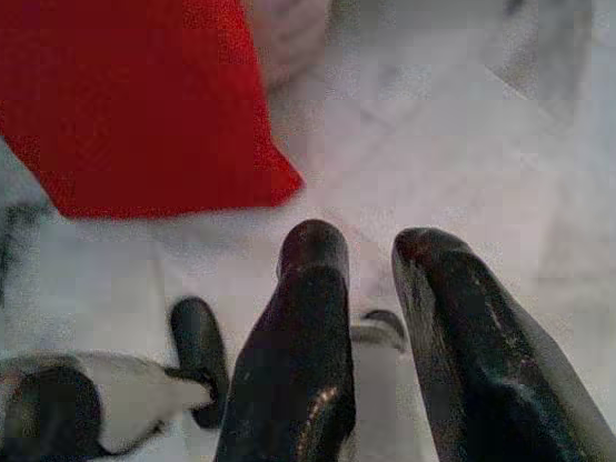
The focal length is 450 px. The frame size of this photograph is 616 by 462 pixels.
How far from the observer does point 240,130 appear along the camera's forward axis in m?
0.525

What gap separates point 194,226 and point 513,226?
1.505 ft

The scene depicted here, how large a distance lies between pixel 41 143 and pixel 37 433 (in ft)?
1.275

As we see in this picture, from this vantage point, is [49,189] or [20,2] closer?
[20,2]

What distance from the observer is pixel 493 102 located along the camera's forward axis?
0.611 m

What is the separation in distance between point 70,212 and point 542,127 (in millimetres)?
709

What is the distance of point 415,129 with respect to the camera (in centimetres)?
62.9

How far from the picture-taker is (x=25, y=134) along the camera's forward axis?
55.2 cm

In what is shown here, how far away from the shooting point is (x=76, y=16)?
0.398 metres

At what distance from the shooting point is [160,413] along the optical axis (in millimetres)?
440

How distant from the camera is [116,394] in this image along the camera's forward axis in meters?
0.375

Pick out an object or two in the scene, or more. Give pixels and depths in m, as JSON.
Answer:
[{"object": "pillow", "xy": [113, 79], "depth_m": 0.457}]

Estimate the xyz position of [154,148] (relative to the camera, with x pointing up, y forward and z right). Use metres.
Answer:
(0.100, 0.544, -0.185)

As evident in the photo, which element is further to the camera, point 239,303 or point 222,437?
point 239,303

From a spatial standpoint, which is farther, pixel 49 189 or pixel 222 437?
pixel 49 189

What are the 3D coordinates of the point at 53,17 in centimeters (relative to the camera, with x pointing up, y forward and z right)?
(19.0, 39.9, -22.5)

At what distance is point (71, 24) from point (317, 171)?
1.146ft

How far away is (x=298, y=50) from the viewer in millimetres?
600
